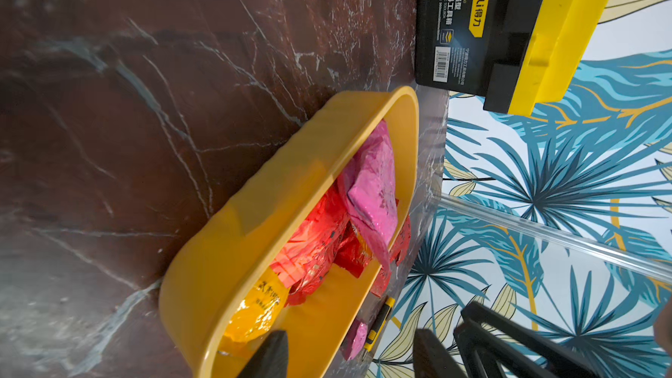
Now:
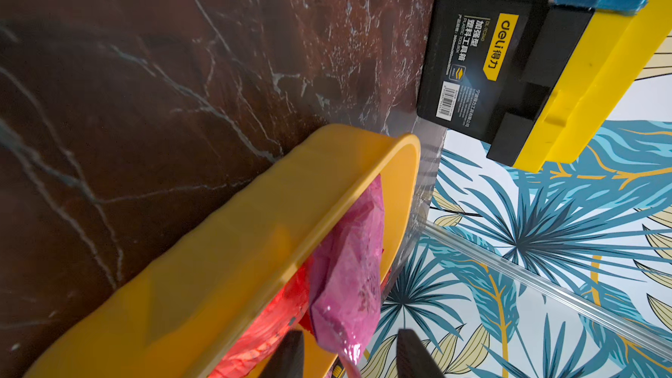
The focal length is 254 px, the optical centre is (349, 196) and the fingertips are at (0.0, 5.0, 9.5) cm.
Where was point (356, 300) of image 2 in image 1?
[377, 199]
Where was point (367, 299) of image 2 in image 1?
[385, 201]
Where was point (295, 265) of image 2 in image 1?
[331, 177]
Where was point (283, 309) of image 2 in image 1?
[325, 222]
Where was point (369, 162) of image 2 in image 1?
[376, 109]
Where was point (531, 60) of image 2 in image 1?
[508, 12]
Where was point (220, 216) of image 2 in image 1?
[271, 163]
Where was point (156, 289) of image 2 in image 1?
[239, 209]
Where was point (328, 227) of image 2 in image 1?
[351, 153]
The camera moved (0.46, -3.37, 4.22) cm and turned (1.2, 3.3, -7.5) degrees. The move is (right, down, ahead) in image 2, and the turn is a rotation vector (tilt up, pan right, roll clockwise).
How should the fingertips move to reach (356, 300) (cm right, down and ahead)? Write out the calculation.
Match in image 1: (377, 199)
Lens distortion: small
With the camera's turn undone = (377, 199) rotated by (-1.2, -3.3, 7.5) degrees = (361, 207)
Shift in y = 207 - 300 = -93 px
Pixels from centre = 207 - 196 = 11 px
Depth = (focal length * move down - pixels from centre * move ahead) / shift = (254 * (-3.37) - 11 * 4.22) / (-93) = (-855.98 - 46.42) / (-93) = -902.4 / (-93) = 9.7 cm
Right of the camera: about 0.3 cm
Down from the camera: about 3.7 cm
From the fingertips = (right, down, depth) - fingertips = (0.3, 3.7, 9.7) - (0.0, 5.0, 9.5) = (0.3, -1.3, 0.2) cm
Between the fingers? maybe
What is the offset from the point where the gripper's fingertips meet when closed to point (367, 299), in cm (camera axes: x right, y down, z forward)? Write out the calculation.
Match in image 1: (385, 201)
Lens distortion: small
With the camera's turn undone = (385, 201) rotated by (-1.2, -3.3, 7.5) degrees = (369, 210)
Shift in y = 210 - 299 = -89 px
Pixels from centre = 210 - 196 = 14 px
Depth = (focal length * move down - pixels from centre * move ahead) / shift = (254 * (-3.37) - 14 * 4.22) / (-89) = (-855.98 - 59.08) / (-89) = -915.06 / (-89) = 10.3 cm
Right of the camera: about 0.7 cm
Down from the camera: about 3.9 cm
From the fingertips = (right, down, depth) - fingertips = (0.7, 3.9, 10.3) - (0.0, 5.0, 9.5) = (0.7, -1.1, 0.8) cm
Between the fingers? maybe
